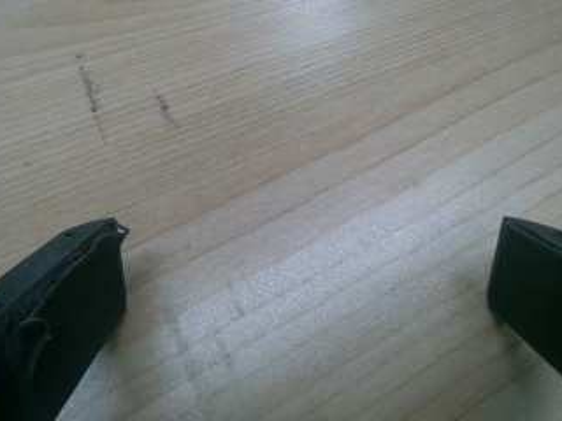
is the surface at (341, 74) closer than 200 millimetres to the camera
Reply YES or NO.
YES.
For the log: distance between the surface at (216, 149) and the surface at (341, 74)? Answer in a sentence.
My estimate is 52 millimetres.
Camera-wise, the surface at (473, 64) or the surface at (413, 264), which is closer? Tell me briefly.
Going with the surface at (413, 264).
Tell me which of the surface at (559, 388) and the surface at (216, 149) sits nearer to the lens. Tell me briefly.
The surface at (559, 388), I think.
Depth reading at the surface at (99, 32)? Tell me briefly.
Around 141 millimetres.
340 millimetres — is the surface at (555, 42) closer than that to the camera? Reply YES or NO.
YES.
